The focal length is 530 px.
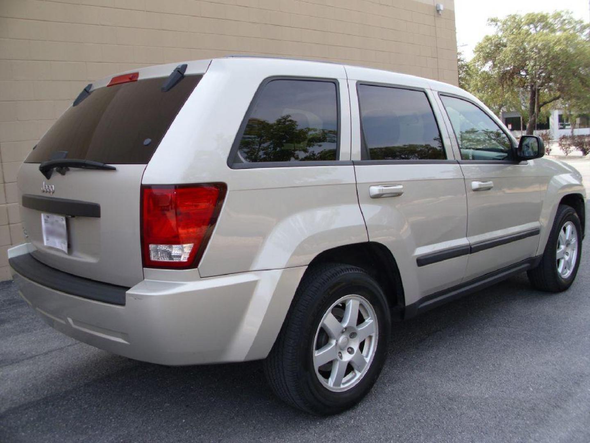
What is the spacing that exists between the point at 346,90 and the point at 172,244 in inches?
55.8

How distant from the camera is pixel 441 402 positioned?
2990 millimetres

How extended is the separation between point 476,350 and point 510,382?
1.62ft

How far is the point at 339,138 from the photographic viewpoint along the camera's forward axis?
2943 millimetres

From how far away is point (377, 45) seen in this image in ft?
35.0

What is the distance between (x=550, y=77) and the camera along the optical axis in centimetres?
2891

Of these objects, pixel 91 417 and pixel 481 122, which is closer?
pixel 91 417

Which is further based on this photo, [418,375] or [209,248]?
[418,375]

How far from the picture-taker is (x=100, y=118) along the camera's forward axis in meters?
2.86

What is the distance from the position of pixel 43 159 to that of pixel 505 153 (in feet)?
10.9

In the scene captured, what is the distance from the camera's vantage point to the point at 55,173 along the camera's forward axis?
2.72 metres

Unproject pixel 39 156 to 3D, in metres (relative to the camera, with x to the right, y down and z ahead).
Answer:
(-1.47, -0.37, 3.07)

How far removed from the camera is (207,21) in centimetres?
776

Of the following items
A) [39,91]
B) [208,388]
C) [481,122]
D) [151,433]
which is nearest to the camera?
[151,433]

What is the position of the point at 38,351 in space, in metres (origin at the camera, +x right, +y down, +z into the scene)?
(-1.90, 0.97, 3.96)

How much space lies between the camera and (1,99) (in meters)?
6.06

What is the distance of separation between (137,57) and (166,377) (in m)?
5.04

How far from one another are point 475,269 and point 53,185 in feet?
9.16

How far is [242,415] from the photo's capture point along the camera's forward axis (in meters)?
2.89

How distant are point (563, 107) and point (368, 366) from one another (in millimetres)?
38684

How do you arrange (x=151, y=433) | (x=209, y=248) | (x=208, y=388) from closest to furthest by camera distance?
1. (x=209, y=248)
2. (x=151, y=433)
3. (x=208, y=388)

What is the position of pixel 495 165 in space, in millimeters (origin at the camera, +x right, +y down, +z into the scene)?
(1506, -422, 3992)

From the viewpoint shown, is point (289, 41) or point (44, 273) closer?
point (44, 273)
